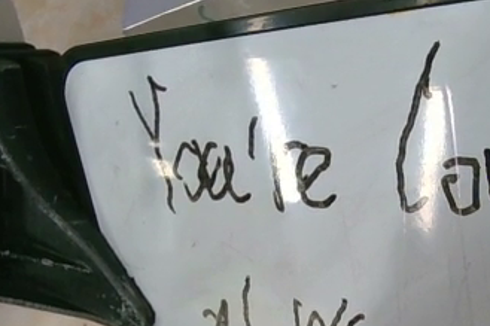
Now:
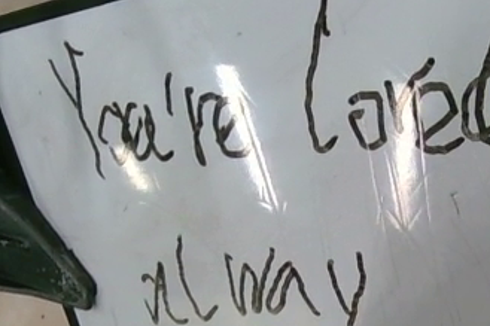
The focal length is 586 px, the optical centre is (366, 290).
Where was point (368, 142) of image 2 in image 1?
[460, 207]
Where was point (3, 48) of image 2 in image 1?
[83, 76]
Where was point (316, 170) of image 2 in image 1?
[400, 228]
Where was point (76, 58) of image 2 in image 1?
[158, 93]
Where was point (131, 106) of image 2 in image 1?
[211, 145]
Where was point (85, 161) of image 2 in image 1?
[157, 194]
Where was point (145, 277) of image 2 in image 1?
[206, 313]
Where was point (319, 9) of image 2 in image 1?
[422, 71]
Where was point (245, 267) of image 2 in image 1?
[314, 314]
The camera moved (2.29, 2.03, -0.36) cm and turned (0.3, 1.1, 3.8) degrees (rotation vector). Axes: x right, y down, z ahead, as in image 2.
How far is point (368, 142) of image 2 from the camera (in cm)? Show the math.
In image 1: (460, 207)
Lens distortion: small
With the camera's turn undone = (460, 207) rotated by (-0.3, -1.1, -3.8) degrees = (443, 205)
Parallax in x = 443 - 368 = 75 px
Pixels from centre = 443 - 366 = 77 px
Depth = (focal length * move right - pixels from centre * move ahead) / parallax = (586 * 2.29 - 77 * (-0.36)) / 75 = (1341.94 - (-27.72)) / 75 = 1369.66 / 75 = 18.3 cm
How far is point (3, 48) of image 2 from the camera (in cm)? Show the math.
In image 1: (83, 76)
Lens distortion: too large to triangulate
Depth by eye ~ 22.5 cm
